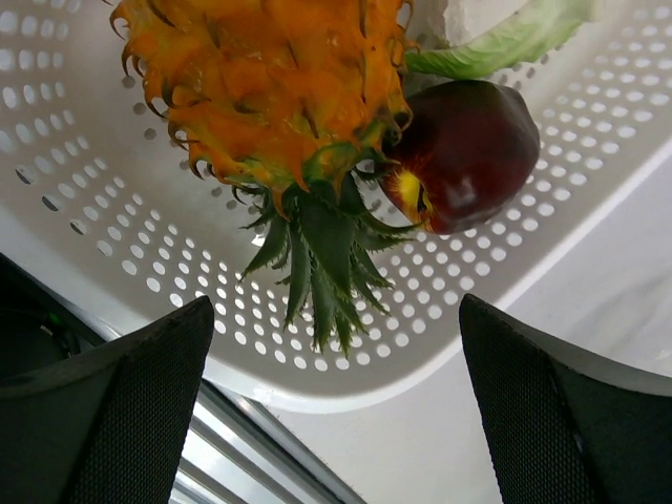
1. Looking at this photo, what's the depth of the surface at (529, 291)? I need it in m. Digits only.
0.33
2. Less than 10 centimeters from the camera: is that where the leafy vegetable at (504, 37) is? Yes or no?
No
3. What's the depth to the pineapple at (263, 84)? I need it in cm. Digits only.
11
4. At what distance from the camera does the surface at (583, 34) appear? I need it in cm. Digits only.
24
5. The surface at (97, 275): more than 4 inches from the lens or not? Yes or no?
Yes
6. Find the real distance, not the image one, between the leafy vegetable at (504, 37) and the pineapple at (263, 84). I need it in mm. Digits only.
109
